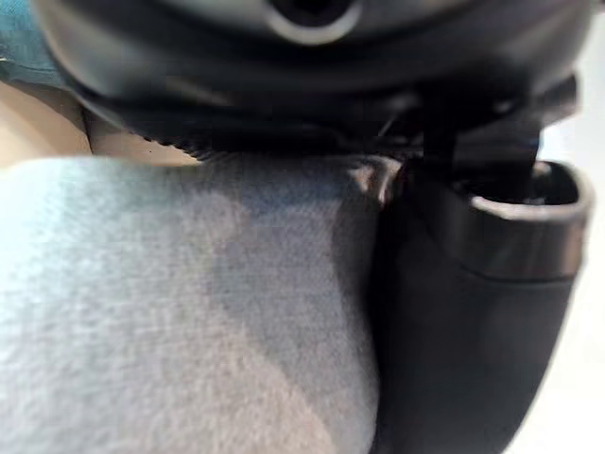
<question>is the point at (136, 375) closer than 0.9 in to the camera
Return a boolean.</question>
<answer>false</answer>
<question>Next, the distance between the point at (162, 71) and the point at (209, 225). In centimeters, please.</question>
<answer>~2.7 cm</answer>
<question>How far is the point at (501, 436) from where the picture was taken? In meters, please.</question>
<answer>~0.063 m</answer>
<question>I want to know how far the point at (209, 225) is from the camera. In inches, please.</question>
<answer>~2.3 in</answer>
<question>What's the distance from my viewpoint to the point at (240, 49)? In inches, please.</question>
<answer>~1.6 in</answer>
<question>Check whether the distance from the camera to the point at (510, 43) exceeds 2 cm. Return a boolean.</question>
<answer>true</answer>
